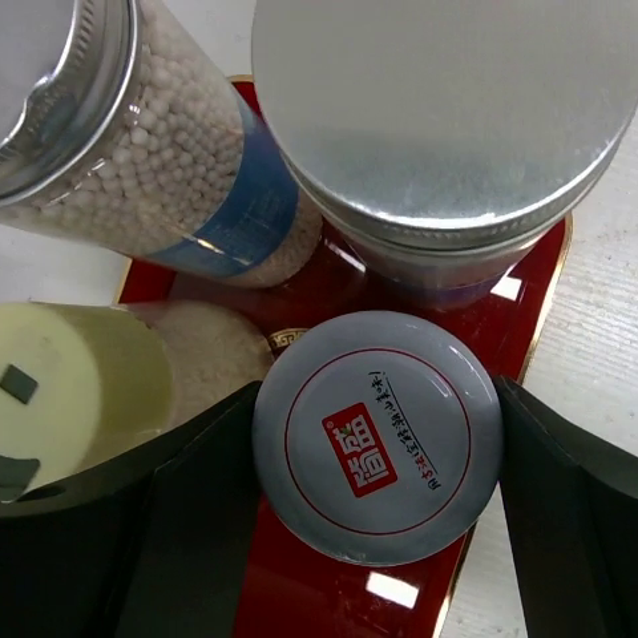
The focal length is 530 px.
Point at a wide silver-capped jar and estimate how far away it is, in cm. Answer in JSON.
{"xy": [451, 108], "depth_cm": 7.5}
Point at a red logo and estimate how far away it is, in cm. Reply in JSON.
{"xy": [376, 439], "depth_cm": 12.0}
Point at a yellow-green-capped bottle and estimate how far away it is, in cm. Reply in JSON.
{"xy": [64, 392], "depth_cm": 11.9}
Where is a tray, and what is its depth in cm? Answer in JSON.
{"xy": [289, 598], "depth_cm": 22.0}
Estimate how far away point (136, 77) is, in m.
0.090
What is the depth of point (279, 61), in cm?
7.7
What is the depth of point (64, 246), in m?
0.240
